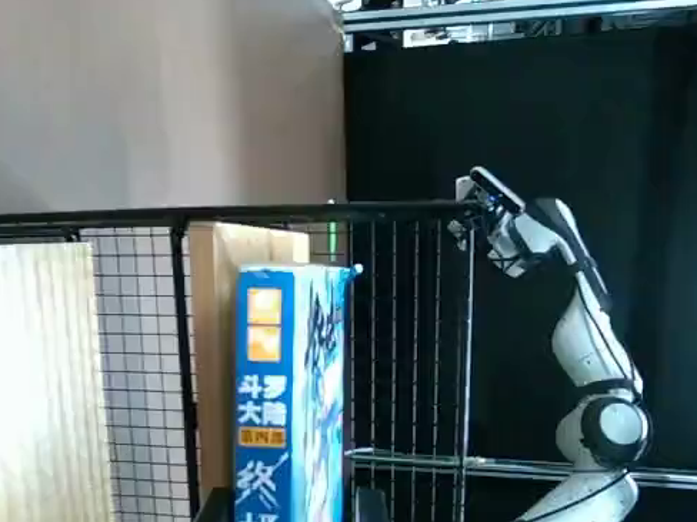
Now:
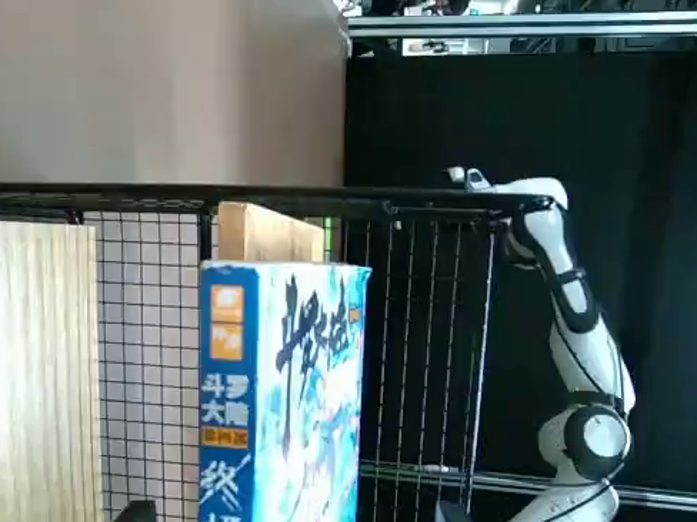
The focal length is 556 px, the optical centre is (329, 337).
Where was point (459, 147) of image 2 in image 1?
[461, 143]
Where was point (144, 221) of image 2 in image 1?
[138, 235]
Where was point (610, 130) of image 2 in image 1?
[613, 111]
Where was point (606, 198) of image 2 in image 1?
[612, 180]
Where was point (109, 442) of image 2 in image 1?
[116, 448]
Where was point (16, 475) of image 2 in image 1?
[27, 483]
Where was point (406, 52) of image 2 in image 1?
[407, 42]
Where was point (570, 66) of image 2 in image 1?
[571, 49]
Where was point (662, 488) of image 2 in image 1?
[682, 469]
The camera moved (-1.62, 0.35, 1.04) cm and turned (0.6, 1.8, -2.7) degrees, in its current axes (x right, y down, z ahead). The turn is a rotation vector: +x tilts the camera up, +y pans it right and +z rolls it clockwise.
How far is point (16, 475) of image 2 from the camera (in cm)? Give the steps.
Match in image 1: (27, 483)
Lens distortion: small
Corrected for the turn = (27, 483) rotated by (-0.6, -1.8, 2.7) degrees = (-4, 477)
Parallax in x = -4 - 16 = -20 px
Pixels from centre = -4 - 329 = -333 px
Depth = (focal length × move right - pixels from centre × move ahead) / parallax = (556 × (-1.62) - (-333) × 1.04) / (-20) = (-900.72 - (-346.32)) / (-20) = -554.4 / (-20) = 27.7 cm
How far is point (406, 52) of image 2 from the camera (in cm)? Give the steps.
Match in image 1: (407, 42)
Lens distortion: small
Corrected for the turn = (407, 42) rotated by (-0.6, -1.8, 2.7) degrees = (402, 54)
Parallax in x = 402 - 406 = -4 px, too small to triangulate
Depth ≈ 131.7 cm
